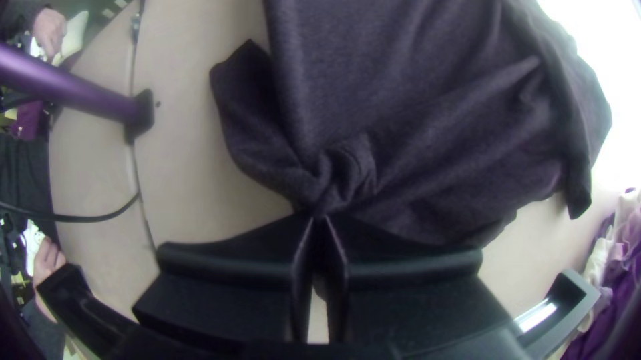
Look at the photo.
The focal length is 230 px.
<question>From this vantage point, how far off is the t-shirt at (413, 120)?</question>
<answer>roughly 14.9 cm</answer>
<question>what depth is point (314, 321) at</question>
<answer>roughly 15.2 cm</answer>
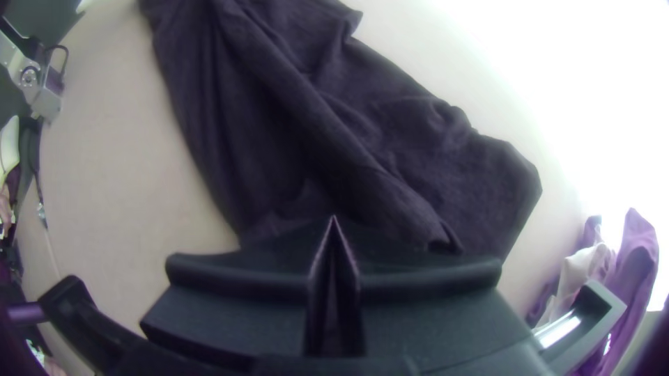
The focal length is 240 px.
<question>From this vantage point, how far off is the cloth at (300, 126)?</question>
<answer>roughly 17.4 cm</answer>
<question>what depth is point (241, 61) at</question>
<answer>roughly 19.9 cm</answer>
